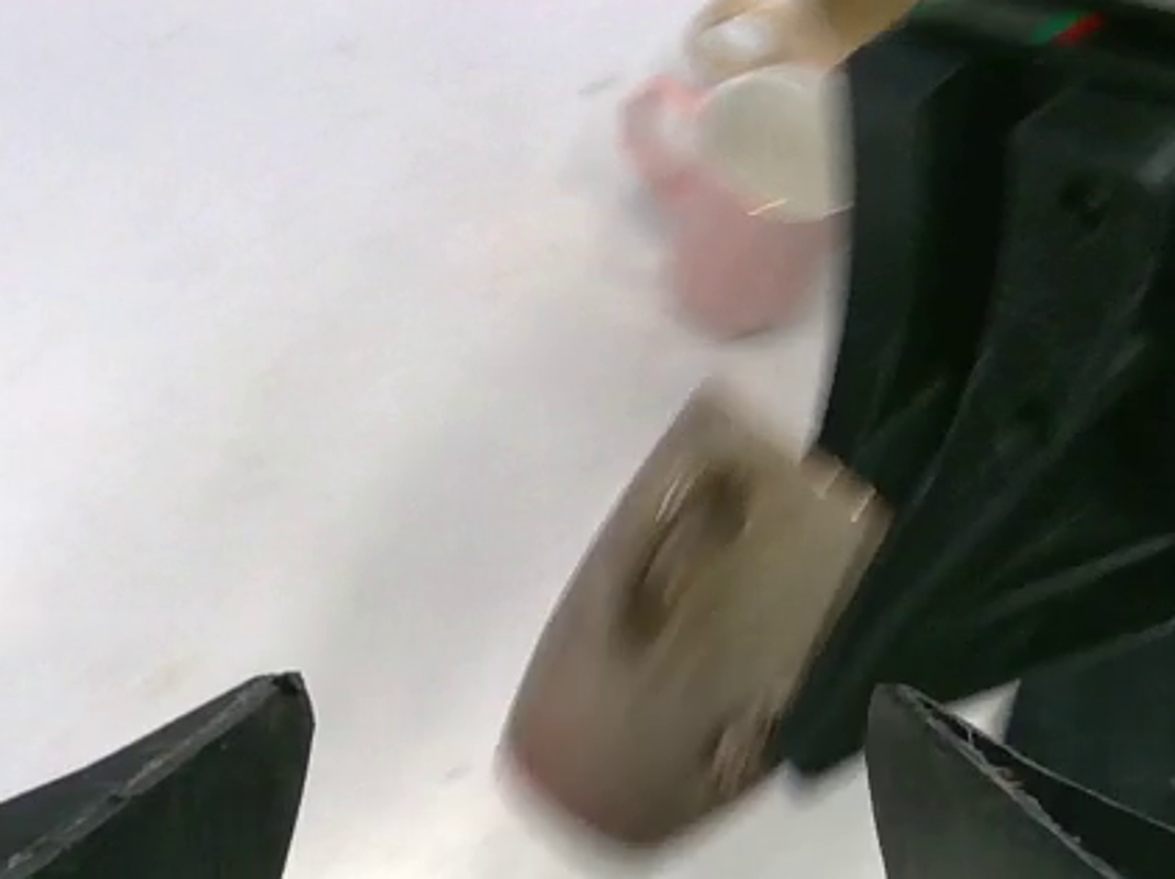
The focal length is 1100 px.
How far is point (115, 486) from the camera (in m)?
0.487
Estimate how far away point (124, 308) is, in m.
0.519
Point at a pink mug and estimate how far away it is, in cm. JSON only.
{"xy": [743, 160], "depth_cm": 51.6}
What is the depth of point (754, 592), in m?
0.184
